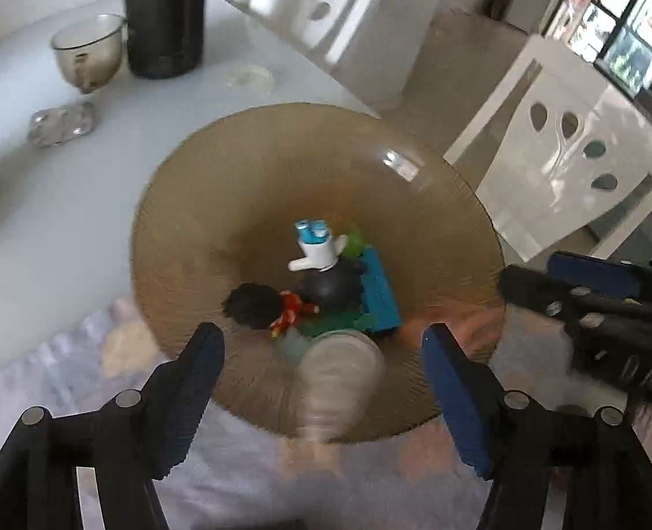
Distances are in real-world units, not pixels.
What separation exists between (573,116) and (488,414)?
63.6 cm

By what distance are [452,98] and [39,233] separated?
2.33m

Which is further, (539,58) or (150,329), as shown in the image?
(539,58)

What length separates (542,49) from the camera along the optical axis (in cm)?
45.2

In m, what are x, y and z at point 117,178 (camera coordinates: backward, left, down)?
(-0.296, 0.204, -0.081)

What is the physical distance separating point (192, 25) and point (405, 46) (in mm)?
1359

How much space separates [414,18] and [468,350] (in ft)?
4.97

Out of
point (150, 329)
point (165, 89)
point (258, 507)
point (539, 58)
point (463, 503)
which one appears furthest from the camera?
point (539, 58)

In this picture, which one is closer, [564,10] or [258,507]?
[258,507]

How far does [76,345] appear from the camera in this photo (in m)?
0.21

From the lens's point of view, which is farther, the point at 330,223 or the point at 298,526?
the point at 330,223

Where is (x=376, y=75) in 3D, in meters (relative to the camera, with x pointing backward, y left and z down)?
(-1.440, -0.236, -0.859)

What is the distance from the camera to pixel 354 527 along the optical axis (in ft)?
0.65

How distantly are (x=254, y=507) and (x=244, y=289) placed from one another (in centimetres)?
15.4

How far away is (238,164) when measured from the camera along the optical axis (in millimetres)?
275

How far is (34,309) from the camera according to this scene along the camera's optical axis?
216mm

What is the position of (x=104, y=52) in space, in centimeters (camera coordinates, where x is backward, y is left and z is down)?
(-30.5, 26.7, -24.9)

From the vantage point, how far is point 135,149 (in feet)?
1.04

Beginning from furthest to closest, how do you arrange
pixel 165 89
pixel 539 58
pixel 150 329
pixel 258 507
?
pixel 539 58 > pixel 165 89 > pixel 258 507 > pixel 150 329

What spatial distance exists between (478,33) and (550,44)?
12.128ft

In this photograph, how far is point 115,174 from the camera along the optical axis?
0.30m

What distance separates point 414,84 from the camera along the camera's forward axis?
1.99 metres

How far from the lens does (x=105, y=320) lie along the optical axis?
229 millimetres
